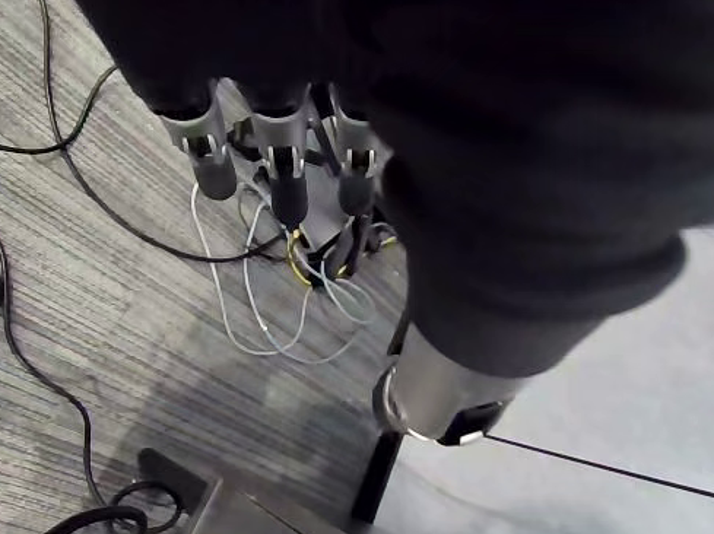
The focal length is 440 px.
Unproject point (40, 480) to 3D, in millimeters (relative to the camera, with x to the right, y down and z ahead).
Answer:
(-349, 236, 463)

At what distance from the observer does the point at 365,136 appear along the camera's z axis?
0.139 metres

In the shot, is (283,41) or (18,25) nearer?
(283,41)

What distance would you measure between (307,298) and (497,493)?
1.362 feet

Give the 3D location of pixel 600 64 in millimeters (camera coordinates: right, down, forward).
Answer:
(22, -19, 42)

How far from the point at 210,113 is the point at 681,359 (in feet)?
2.342

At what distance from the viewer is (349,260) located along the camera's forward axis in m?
0.750

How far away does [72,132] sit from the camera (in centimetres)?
51.5

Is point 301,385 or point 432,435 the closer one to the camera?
point 432,435

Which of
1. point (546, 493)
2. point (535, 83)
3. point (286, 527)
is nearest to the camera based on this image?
point (535, 83)

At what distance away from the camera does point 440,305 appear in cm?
6.8

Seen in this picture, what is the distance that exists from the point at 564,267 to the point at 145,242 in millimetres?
592

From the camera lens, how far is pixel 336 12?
5.1 centimetres

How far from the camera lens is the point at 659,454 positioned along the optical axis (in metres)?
0.568

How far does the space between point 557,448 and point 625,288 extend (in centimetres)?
69.0

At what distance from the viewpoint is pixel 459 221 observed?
55 millimetres

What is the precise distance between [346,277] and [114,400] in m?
0.417

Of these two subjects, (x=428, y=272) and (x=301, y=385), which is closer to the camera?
(x=428, y=272)

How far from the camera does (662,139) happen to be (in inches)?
1.73

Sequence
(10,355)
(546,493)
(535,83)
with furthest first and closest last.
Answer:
(546,493)
(10,355)
(535,83)

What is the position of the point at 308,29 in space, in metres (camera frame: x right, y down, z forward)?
(-0.007, -0.033, 0.061)

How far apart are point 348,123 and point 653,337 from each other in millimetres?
690

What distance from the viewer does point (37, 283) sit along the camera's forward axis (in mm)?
478
